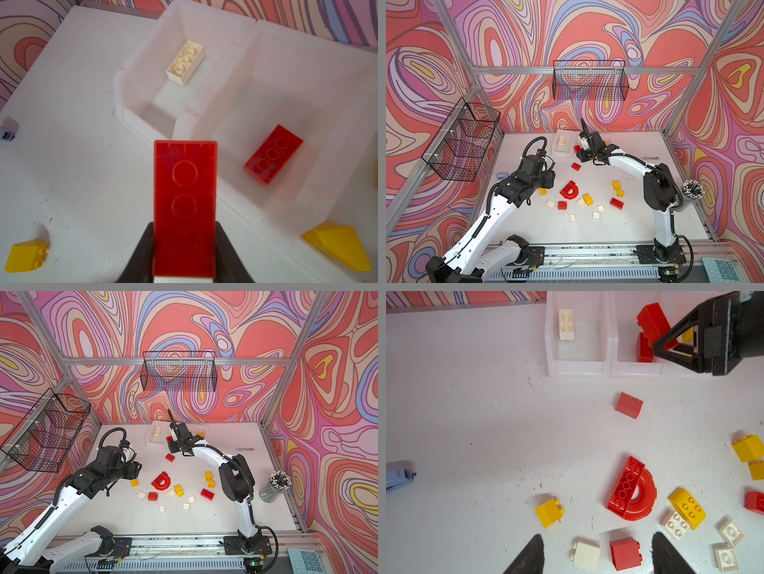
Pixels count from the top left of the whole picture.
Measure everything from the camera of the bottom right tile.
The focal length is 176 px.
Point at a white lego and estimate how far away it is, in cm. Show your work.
Location: (587, 556)
Edge pixels: (572, 552), (598, 558)
Span in the image = sqrt((598 - 572)^2 + (558 - 552)^2) = 27 px
True span ≈ 4.2 cm
Distance = focal length * true span / span in the image = 176 * 4.2 / 27 = 27.4 cm
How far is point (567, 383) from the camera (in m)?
0.373
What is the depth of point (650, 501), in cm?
31.1
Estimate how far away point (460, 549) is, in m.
0.273
